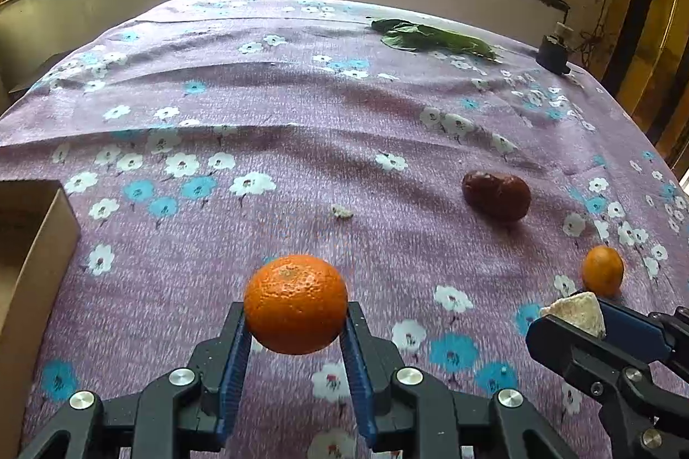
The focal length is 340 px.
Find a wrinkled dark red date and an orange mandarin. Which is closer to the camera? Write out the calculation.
Wrinkled dark red date: pixel (497, 196), depth ~ 18.2 cm
Orange mandarin: pixel (295, 312), depth ~ 10.2 cm
Compare the depths: 10.2 < 18.2
Closer to the camera: orange mandarin
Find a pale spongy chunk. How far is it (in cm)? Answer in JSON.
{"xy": [576, 312], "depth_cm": 9.2}
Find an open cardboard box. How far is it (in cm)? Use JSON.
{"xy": [37, 249], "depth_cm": 13.1}
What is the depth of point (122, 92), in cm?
29.7
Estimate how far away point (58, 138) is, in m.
0.232
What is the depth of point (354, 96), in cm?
27.5
